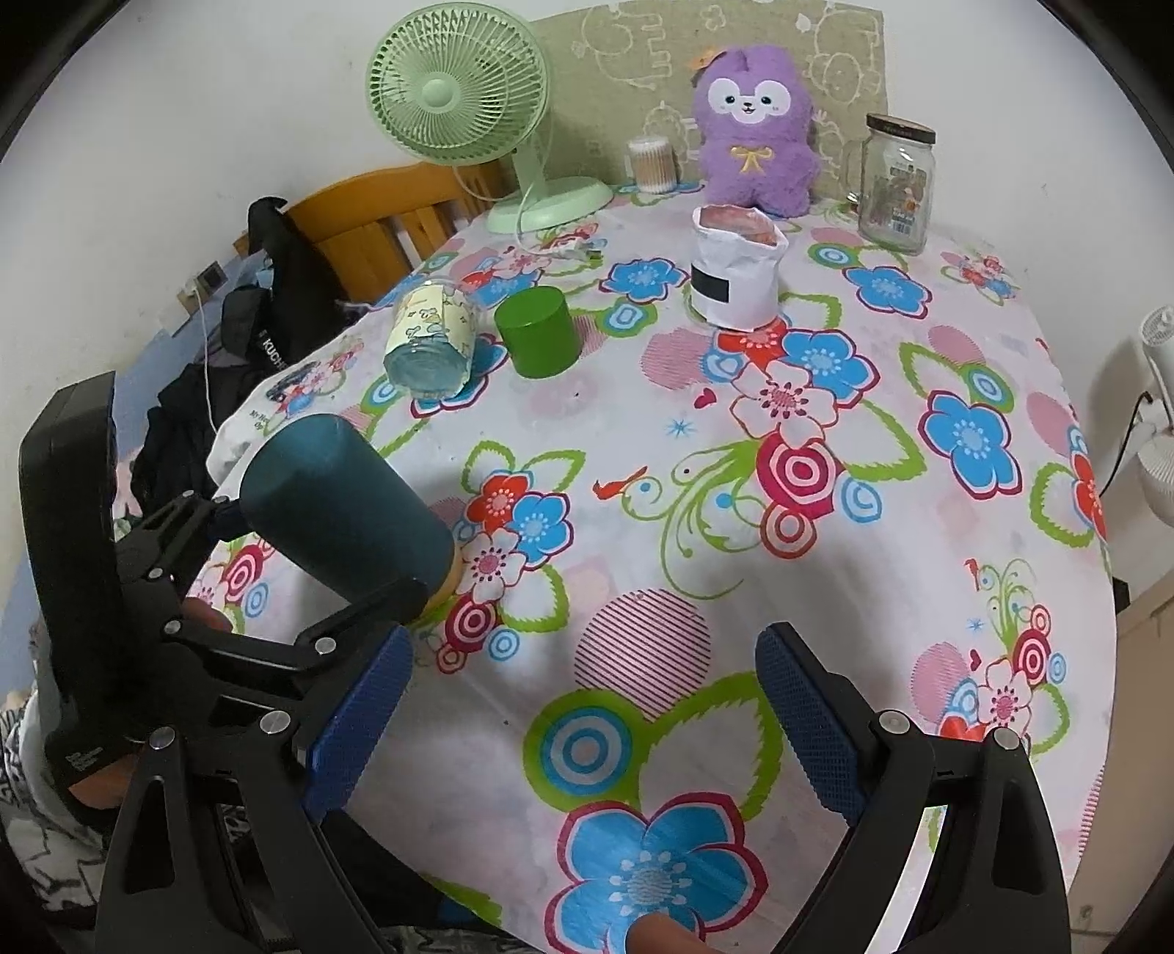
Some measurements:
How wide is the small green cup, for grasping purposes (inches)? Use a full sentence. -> The small green cup is approximately 2 in in width.
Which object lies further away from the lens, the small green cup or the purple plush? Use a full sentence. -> Measured from the camera, the farther of the small green cup and the purple plush is the purple plush.
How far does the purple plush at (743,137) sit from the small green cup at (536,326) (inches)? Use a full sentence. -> From the small green cup at (536,326) to the purple plush at (743,137) it is 13 in.
